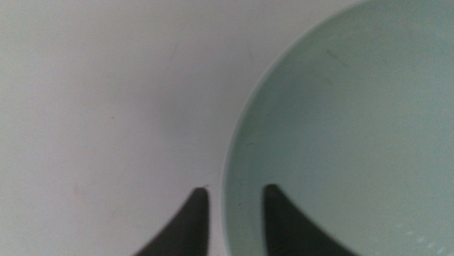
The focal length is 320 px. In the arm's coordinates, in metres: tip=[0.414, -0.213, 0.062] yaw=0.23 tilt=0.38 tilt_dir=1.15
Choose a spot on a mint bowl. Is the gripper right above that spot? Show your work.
Mint bowl: at (340, 135)
Going straight down, the gripper lands at: (218, 182)
Gap right in the image ≈ 0.066 m
Gap up in the image ≈ 0.018 m
Image right, in the arm's axes = (cos(yaw), sin(yaw)) = (cos(0.23), sin(0.23)) = (0.974, 0.228)
Image up, in the arm's axes = (-sin(yaw), cos(yaw)) = (-0.228, 0.974)
Move = gap right × image right + gap up × image up = 0.066 × (0.974, 0.228) + 0.018 × (-0.228, 0.974) = (0.060, 0.033) m
Goal = tip + move = (0.414, -0.213) + (0.060, 0.033) = (0.474, -0.180) m
Length of the move = √(0.060² + 0.033²) = 0.068 m
Lined up (within 0.02 m)? 0.068 ≥ 0.02, so no
